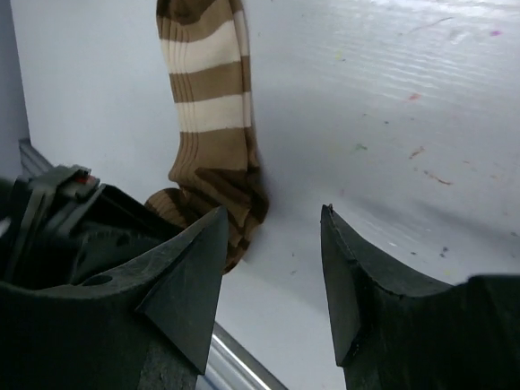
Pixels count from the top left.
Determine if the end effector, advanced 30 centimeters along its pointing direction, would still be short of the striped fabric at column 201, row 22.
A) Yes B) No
B
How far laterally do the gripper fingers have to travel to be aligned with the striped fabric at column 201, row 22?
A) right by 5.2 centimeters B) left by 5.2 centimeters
B
